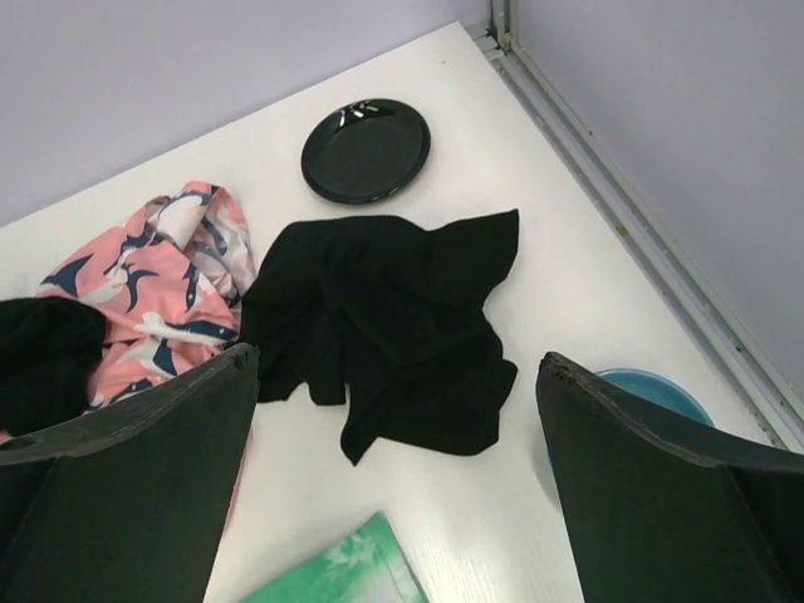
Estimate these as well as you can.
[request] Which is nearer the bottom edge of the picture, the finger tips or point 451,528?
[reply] Point 451,528 is closer to the bottom edge than the finger tips.
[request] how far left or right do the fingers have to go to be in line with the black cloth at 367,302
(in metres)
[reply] The off-center distance of the black cloth at 367,302 from the gripper centerline is 0.03 metres left.
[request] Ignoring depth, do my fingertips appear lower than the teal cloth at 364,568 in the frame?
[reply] No.
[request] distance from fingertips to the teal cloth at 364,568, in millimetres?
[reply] The teal cloth at 364,568 lies roughly 291 millimetres from the fingertips.
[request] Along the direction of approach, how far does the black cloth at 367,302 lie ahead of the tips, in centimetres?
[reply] For the fingertips to be even with the black cloth at 367,302, the arm must advance 19 centimetres.
